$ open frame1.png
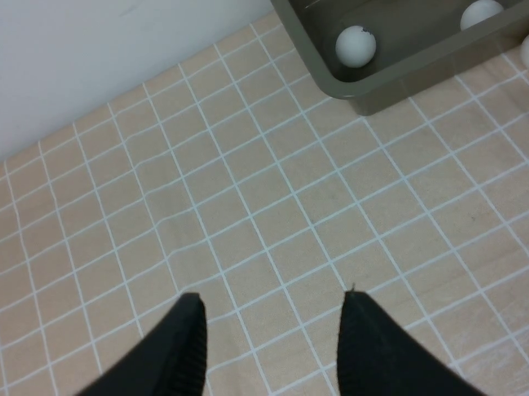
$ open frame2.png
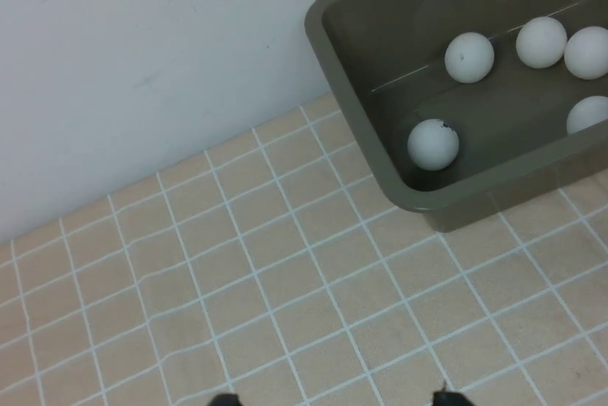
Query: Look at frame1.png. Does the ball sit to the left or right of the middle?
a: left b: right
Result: b: right
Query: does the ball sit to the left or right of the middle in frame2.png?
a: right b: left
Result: a: right
